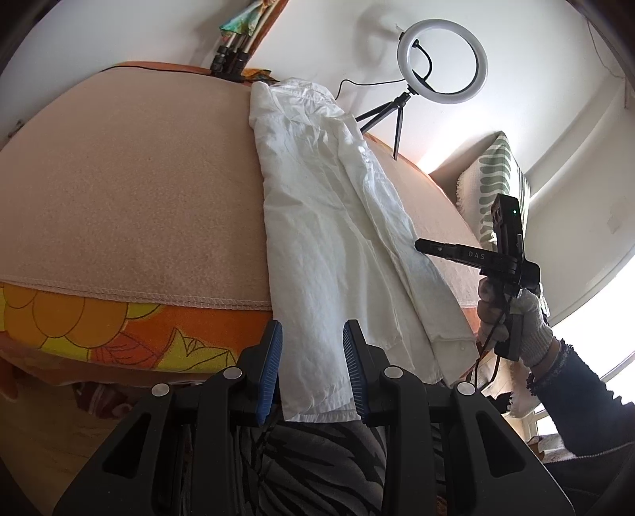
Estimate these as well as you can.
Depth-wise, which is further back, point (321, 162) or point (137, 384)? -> Point (321, 162), by depth.
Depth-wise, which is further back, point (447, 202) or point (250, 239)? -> Point (447, 202), by depth.
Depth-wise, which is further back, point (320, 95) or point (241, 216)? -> Point (320, 95), by depth.
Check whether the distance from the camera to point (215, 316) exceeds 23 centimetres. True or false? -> False
